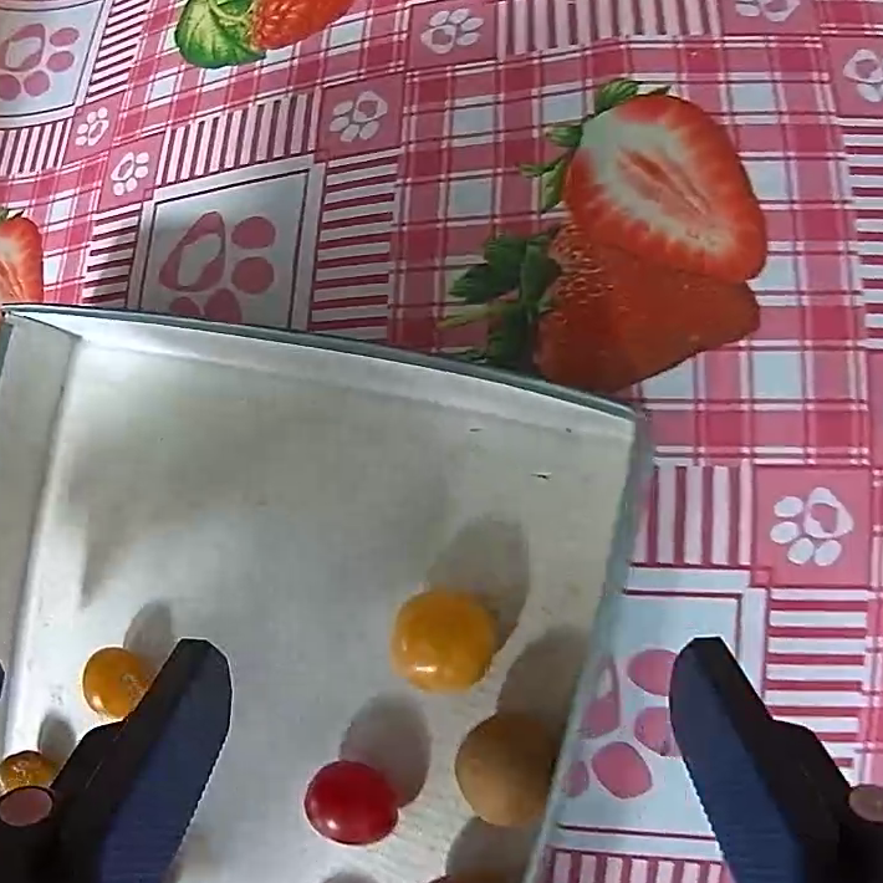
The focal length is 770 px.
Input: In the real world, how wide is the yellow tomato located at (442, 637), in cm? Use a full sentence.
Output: Width-wise, the yellow tomato located at (442, 637) comes in at 2.4 centimetres.
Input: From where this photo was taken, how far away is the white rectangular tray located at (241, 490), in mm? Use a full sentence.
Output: From the lens, the white rectangular tray located at (241, 490) is about 218 millimetres away.
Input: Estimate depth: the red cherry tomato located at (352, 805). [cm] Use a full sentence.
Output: The range from the camera to the red cherry tomato located at (352, 805) is 17.4 centimetres.
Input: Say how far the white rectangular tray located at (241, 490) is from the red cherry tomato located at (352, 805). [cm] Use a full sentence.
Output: The Euclidean distance from the white rectangular tray located at (241, 490) to the red cherry tomato located at (352, 805) measures 9.5 centimetres.
